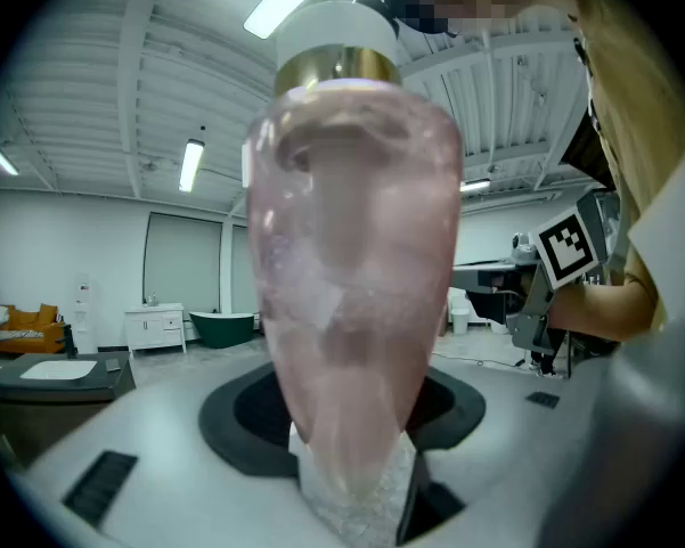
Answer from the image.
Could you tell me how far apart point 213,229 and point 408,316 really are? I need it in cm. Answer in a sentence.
The Euclidean distance from point 213,229 to point 408,316 measures 424.2 centimeters.
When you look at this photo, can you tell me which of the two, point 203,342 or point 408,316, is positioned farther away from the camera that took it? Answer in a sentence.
Of point 203,342 and point 408,316, the more remote from the camera is point 203,342.
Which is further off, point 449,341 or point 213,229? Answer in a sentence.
Out of point 449,341 and point 213,229, the one further from the camera is point 213,229.
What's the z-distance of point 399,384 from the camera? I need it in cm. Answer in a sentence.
Relative to the camera, point 399,384 sits at a depth of 12.1 centimeters.
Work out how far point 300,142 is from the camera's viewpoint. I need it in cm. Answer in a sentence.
As far as I can tell, point 300,142 is 11.2 centimeters from the camera.
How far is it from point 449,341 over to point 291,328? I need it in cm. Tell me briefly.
Straight-line distance, point 449,341 to point 291,328: 336.7 centimeters.
